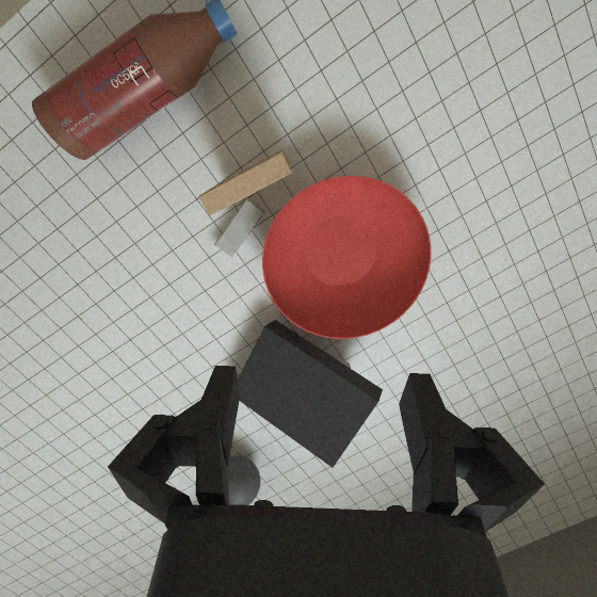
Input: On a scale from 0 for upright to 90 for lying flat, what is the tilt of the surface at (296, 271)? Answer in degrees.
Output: About 59 degrees
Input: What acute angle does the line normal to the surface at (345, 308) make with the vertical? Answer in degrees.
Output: About 37 degrees
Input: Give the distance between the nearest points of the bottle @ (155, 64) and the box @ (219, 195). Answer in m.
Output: About 0.080 metres
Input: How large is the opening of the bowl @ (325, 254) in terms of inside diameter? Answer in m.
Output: About 0.169 metres
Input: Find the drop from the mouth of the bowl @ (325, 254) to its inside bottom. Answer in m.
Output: About 0.046 metres
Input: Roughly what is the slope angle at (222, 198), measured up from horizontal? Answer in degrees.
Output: About 0 degrees
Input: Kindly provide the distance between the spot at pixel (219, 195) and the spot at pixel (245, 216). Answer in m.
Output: About 0.126 metres
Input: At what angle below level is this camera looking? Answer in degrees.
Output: About 68 degrees
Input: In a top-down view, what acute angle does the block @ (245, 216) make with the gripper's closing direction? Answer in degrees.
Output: About 54 degrees
